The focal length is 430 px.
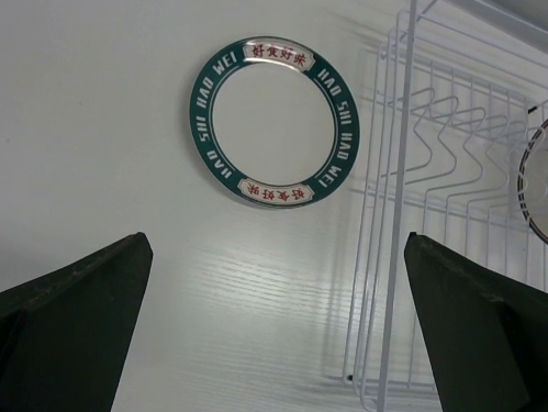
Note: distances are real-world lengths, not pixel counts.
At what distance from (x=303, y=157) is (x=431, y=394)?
286mm

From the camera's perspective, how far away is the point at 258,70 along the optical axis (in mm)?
443

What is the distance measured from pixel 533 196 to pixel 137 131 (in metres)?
0.442

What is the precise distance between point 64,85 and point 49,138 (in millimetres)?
51

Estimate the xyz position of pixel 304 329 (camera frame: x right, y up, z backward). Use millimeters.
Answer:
(30, -119, -421)

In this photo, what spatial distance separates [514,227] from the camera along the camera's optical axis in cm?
52.7

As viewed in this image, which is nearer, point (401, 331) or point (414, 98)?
point (401, 331)

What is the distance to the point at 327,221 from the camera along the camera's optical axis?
0.446 m

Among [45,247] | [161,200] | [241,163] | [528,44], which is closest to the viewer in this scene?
[45,247]

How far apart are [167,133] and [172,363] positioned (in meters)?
0.205

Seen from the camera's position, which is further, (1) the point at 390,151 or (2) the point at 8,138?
(1) the point at 390,151

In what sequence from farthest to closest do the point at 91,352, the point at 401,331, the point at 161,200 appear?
the point at 401,331 → the point at 161,200 → the point at 91,352

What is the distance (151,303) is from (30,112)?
193 mm

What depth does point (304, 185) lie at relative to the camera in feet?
1.431

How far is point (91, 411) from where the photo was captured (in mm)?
109

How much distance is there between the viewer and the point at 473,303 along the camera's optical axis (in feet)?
0.302

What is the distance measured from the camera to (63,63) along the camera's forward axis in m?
0.386

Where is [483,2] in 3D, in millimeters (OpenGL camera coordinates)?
(284, 275, -556)

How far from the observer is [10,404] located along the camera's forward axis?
7.9 cm

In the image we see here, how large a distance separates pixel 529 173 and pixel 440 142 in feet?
0.369

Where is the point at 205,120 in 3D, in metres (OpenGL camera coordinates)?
(-0.065, 0.082, -0.413)

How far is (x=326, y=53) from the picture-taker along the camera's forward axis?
1.559ft

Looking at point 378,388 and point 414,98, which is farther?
point 414,98
